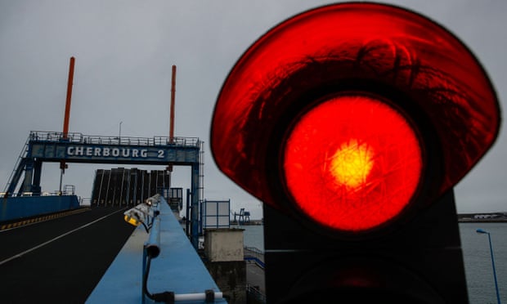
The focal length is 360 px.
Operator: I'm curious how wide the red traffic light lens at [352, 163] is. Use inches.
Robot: 7.9 inches
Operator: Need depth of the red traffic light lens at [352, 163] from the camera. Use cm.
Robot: 52.4 centimetres
